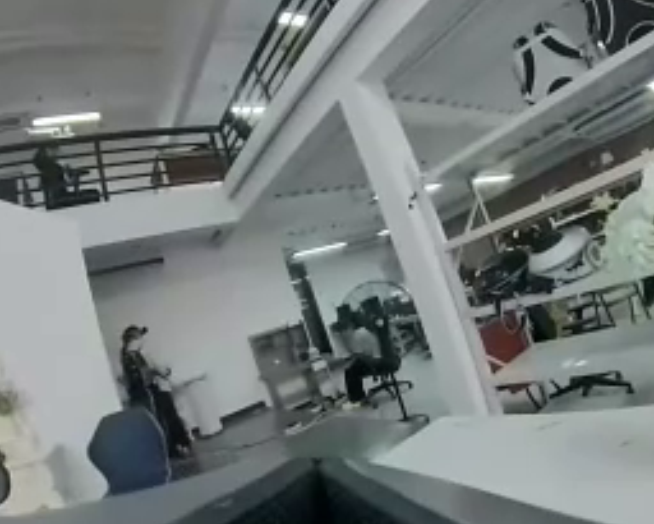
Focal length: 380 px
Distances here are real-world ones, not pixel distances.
spatial distance point column 192, row 315 to point column 568, row 231:
451 cm.
distance camera to point column 60, row 131:
609 cm.
nearest pick (point column 215, row 440, point column 568, row 231):
Point column 568, row 231.
point column 647, row 269 z-depth:
24 cm.
point column 494, row 476 camera distance:
41 cm.
camera depth of point column 192, row 315:
498 cm.
estimated depth of point column 108, row 185:
434 cm.
